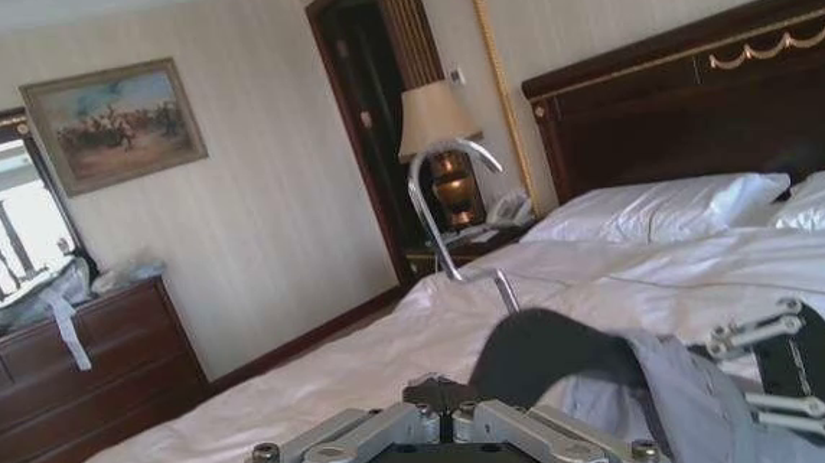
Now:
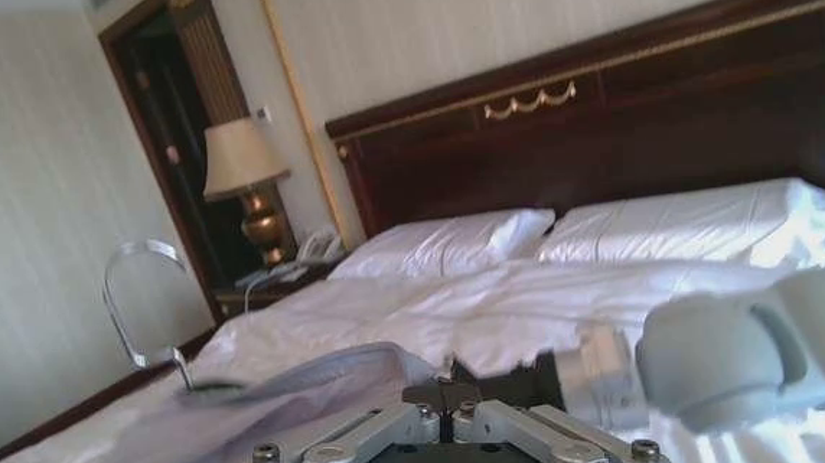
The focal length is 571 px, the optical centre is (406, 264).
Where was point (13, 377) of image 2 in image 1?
[231, 317]
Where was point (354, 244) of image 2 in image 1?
[545, 208]
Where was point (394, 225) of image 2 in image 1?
[590, 190]
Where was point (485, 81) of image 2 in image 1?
[712, 26]
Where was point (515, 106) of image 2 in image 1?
[749, 53]
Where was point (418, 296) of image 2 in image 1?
[630, 261]
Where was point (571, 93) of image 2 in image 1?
out of view
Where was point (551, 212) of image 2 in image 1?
[785, 177]
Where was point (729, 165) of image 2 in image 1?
out of view
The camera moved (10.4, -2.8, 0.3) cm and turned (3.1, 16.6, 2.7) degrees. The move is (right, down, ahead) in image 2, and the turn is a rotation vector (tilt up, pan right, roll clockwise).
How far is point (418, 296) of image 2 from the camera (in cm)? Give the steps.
Same point in image 1: (630, 261)
Lens distortion: small
Corrected for the turn = (630, 261) rotated by (-3.1, -16.6, -2.7) degrees = (455, 285)
Parallax in x = 455 − 418 = 37 px
Pixels from centre = 455 − 406 = 49 px
Depth = (focal length × move right − pixels from centre × move ahead) / parallax = (571 × 10.4 − 49 × 0.3) / 37 = (5938.4 − 14.7) / 37 = 5923.7 / 37 = 160.1 cm
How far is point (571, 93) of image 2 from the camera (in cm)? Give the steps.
Same point in image 1: out of view, so can't triangulate
Depth by eye ≈ 190.2 cm
